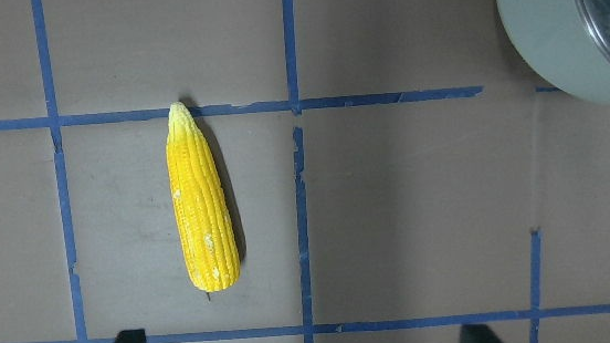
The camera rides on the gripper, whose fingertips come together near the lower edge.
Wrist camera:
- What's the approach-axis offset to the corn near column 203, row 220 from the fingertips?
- 33.3 cm
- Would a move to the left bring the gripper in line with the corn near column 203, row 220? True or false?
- true
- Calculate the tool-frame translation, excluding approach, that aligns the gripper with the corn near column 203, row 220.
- 6.7 cm left and 4.1 cm down
